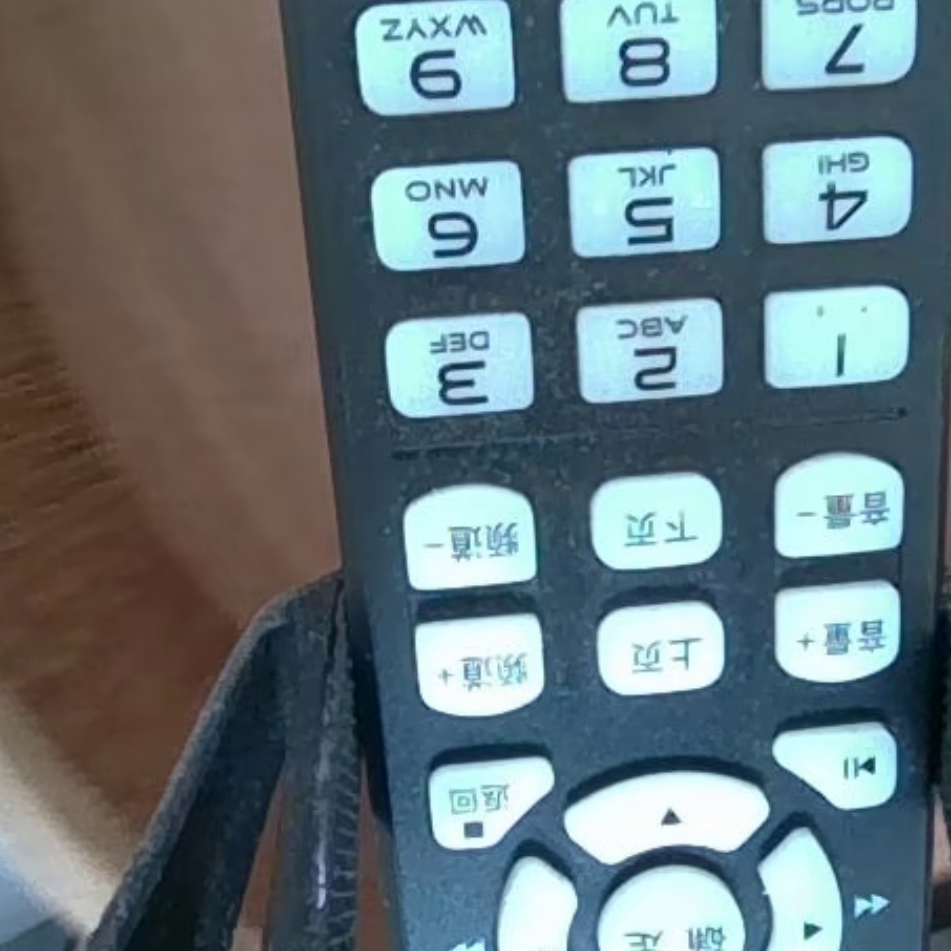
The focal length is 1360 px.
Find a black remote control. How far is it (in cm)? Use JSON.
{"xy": [628, 89], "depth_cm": 9.6}
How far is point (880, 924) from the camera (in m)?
0.116
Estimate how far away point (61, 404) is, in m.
0.280
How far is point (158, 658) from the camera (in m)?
0.264
